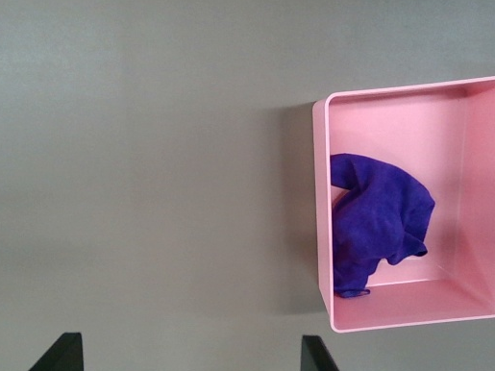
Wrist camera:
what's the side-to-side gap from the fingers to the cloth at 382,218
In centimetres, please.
right by 24.7
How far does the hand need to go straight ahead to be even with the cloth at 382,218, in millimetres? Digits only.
371
